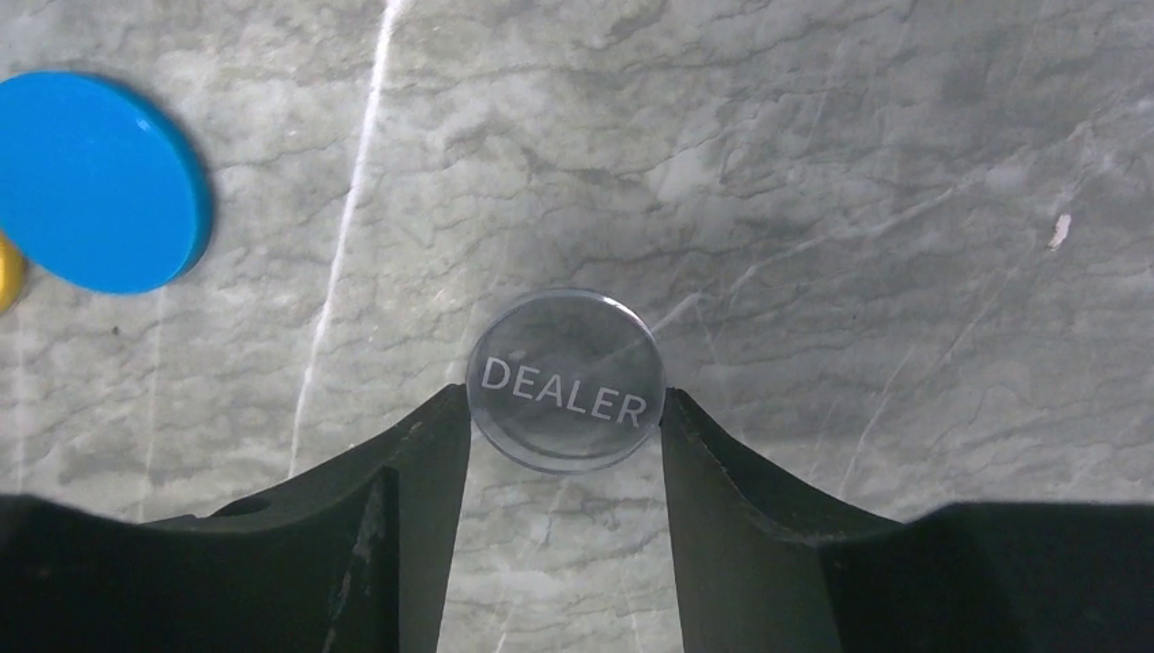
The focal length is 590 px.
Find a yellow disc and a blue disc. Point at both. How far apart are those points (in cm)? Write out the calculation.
Yellow disc: pixel (10, 257), depth ≈ 14.1 cm
Blue disc: pixel (106, 203), depth ≈ 13.3 cm
Offset in the image plane ≈ 3.2 cm
Depth offset = 14.1 − 13.3 = 0.8 cm
Straight-line distance = √(offset in the image plane² + depth offset²) = √(3.2² + 0.8²) = 3.3 cm
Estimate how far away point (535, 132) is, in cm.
12.9
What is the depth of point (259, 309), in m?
0.148
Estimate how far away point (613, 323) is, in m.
0.145
